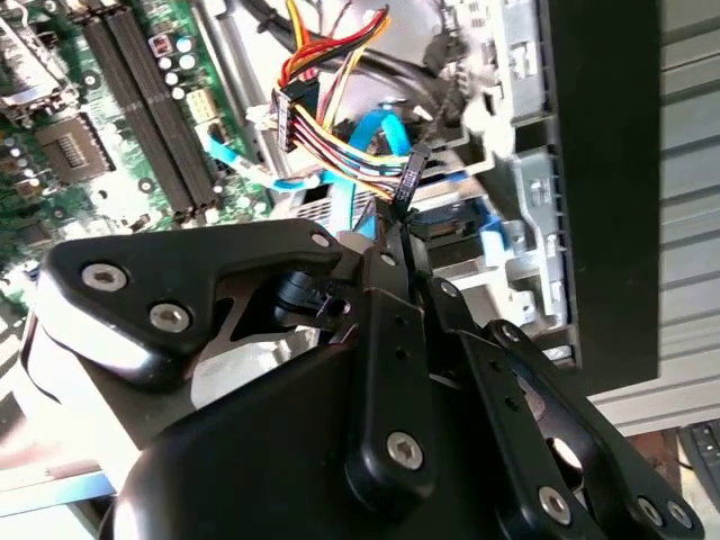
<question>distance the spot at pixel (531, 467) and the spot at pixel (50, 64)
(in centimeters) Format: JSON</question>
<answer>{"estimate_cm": 35.2}</answer>
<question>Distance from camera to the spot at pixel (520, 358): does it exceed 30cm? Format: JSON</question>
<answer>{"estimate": false}</answer>
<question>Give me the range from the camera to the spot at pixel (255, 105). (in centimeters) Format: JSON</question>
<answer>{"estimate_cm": 31.2}</answer>
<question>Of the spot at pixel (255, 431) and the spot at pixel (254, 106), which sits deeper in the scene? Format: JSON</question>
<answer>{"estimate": "spot at pixel (254, 106)"}</answer>
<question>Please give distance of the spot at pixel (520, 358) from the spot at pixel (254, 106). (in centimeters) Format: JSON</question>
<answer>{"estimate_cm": 26.6}</answer>
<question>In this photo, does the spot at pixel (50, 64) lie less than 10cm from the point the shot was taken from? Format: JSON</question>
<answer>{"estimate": false}</answer>
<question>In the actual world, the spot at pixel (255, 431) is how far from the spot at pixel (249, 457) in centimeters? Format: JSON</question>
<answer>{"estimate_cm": 0.4}</answer>
